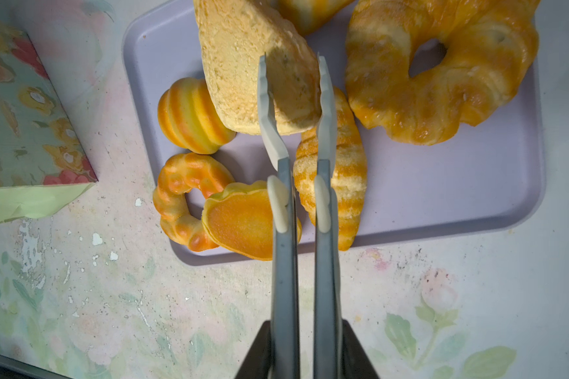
**Question:** Relative to the point where the closed fingertips meet, find the position of the tan triangular slice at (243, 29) along the camera axes x right, y down, z forward. Give the answer in centimetres.
**Answer:** [-3.5, -15.1, 4.0]

**Question:** Estimate the position of the croissant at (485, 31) with respect to the gripper's fingertips: three numbers x, y, z in centimetres, camera axes x right, y down, z forward.
**Answer:** [12.6, -16.2, 5.7]

